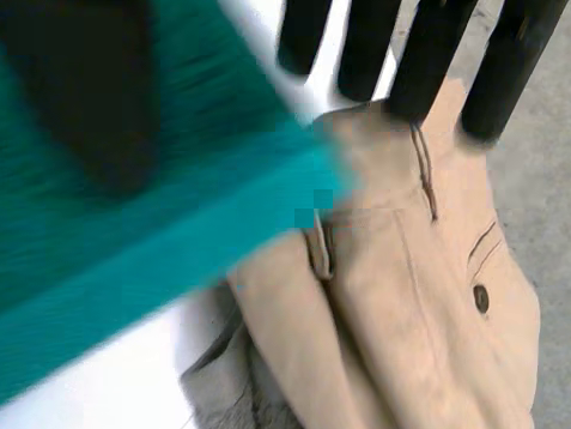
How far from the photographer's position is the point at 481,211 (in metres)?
0.283

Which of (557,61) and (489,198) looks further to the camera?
(557,61)

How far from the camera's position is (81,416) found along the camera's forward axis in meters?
0.166

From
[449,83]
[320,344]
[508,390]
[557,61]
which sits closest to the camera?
[320,344]

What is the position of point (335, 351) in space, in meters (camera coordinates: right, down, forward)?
(0.017, 0.047, 0.164)

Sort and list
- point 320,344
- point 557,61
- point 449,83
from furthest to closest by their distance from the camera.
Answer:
point 557,61, point 449,83, point 320,344

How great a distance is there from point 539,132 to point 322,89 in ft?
1.001

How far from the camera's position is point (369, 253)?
15.8 cm

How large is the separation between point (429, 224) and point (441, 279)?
0.81 inches

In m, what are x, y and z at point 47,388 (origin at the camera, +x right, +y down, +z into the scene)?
(-0.077, 0.056, 0.159)

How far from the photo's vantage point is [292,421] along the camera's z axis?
201 mm

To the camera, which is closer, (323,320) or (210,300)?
(323,320)

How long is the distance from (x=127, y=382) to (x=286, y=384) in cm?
6.0

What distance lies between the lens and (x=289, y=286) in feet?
0.551

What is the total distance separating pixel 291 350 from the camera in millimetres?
167

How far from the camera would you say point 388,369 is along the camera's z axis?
6.24 inches

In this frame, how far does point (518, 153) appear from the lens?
542 mm

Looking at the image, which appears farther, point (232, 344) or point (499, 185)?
point (499, 185)

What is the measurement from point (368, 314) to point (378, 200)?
38mm

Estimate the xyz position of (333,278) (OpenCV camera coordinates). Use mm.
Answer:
(17, 22, 166)

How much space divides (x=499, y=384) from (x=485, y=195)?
13.2 cm

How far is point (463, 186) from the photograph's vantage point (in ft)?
0.824

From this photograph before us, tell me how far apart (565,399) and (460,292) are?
61.2 centimetres
